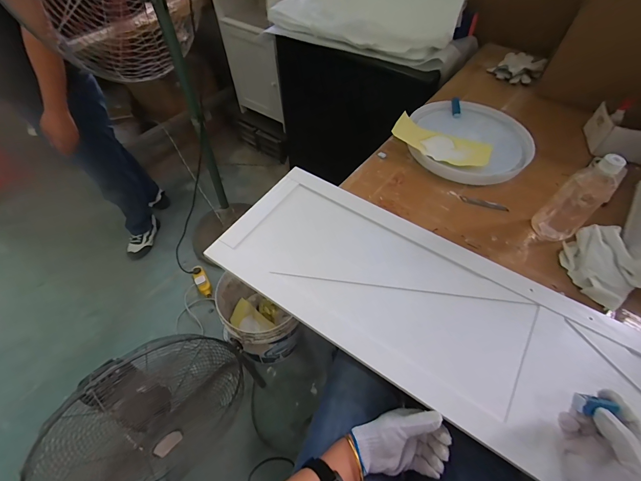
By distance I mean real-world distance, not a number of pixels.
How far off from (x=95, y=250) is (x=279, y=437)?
1263mm

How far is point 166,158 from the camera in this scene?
1907 mm

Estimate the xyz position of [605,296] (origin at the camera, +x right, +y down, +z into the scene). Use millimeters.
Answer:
(499, 99, 550)

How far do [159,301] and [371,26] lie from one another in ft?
4.740

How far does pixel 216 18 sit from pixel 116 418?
6.293ft

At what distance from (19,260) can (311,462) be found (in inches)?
82.67

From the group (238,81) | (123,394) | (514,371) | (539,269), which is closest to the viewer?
(514,371)

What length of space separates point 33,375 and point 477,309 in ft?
5.433

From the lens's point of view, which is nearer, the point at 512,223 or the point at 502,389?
the point at 502,389

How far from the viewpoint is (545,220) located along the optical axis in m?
0.670

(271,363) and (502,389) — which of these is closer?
(502,389)

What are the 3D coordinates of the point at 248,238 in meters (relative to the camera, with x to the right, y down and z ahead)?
(-0.149, -0.004, 0.642)

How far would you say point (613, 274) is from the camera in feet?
1.867

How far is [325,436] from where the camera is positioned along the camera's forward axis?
489 millimetres

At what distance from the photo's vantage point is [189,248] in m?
1.590

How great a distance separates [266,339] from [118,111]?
1969 mm

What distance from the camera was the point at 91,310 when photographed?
141.0 cm

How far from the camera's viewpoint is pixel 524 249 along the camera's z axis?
0.645 meters

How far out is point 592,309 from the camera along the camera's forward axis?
0.539m

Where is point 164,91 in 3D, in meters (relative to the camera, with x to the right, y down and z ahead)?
(-1.009, -0.959, 2.017)

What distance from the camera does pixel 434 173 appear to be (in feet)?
2.546

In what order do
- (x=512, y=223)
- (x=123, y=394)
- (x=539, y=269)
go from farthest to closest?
(x=123, y=394) → (x=512, y=223) → (x=539, y=269)

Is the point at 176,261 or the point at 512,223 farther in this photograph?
the point at 176,261
